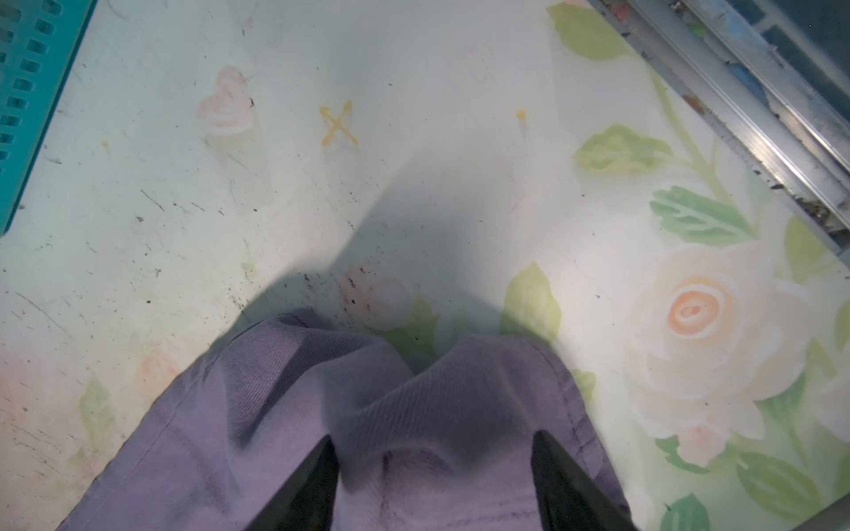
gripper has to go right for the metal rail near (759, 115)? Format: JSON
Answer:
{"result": true}
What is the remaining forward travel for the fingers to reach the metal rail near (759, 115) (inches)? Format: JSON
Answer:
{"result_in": 5.1}
